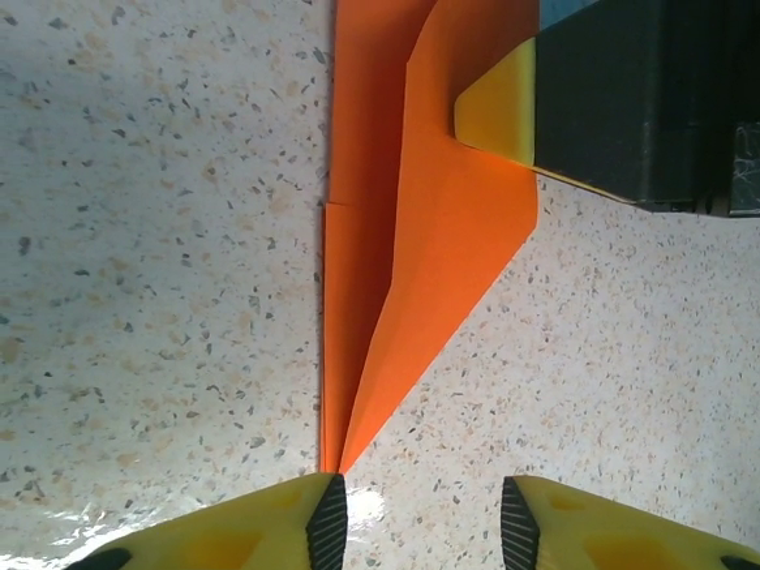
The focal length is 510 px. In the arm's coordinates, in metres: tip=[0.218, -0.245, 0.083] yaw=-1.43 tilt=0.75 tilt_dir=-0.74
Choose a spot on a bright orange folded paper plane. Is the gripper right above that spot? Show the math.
Bright orange folded paper plane: pixel (437, 223)
Spot straight below the gripper: (282, 421)
Error right in the picture ~ 0.057 m
Error up in the picture ~ 0.065 m
Picture right, in the arm's axes = (cos(yaw), sin(yaw)) = (cos(-1.43), sin(-1.43)) = (0.140, -0.990)
Picture up, in the arm's axes = (-sin(yaw), cos(yaw)) = (0.990, 0.140)
Move = error right * picture right + error up * picture up = 0.057 * (0.140, -0.990) + 0.065 * (0.990, 0.140) = (0.072, -0.047) m
Goal = tip + move = (0.218, -0.245) + (0.072, -0.047) = (0.290, -0.292) m
Distance to move = sqrt(0.072**2 + (-0.047)**2) = 0.086 m
Lined up (within 0.02 m)? 0.086 >= 0.02, so no
